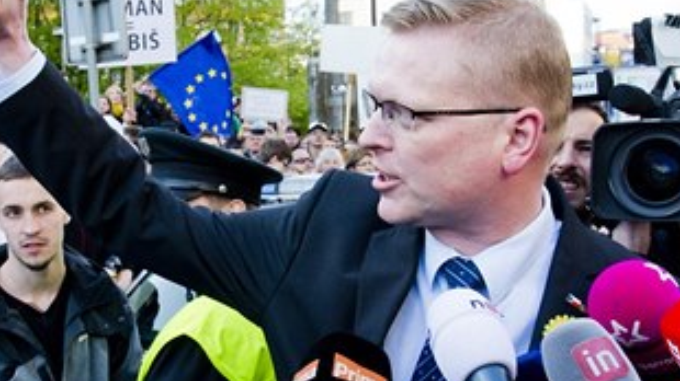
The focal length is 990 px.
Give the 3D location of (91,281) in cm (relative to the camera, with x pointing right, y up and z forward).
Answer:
(-91, -34, 375)

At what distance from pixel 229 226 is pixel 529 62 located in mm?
753

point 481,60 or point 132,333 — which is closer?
point 481,60

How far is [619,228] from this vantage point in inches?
111

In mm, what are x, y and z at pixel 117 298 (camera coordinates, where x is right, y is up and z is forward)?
(-820, -406, 3769)

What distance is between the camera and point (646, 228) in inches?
106

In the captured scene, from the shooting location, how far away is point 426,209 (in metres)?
2.08

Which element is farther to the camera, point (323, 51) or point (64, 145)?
point (323, 51)

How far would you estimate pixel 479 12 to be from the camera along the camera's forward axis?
2.12 m

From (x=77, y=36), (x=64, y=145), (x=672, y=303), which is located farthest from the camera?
(x=77, y=36)

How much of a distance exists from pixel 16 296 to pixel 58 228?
286 mm

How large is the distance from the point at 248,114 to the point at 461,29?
15991mm

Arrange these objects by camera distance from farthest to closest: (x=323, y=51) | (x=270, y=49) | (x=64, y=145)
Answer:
(x=270, y=49)
(x=323, y=51)
(x=64, y=145)

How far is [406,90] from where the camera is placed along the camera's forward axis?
6.91 ft

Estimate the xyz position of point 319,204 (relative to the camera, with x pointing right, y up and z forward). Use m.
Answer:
(-0.04, -0.03, 2.24)

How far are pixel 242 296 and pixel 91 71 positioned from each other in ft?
15.6

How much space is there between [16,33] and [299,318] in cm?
80

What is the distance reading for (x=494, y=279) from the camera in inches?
82.9

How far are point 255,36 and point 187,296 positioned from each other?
3792 centimetres

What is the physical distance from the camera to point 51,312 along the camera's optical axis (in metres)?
3.74

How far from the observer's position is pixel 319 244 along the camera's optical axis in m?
2.17

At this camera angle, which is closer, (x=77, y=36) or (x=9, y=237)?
(x=9, y=237)

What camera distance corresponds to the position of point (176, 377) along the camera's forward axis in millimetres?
2746
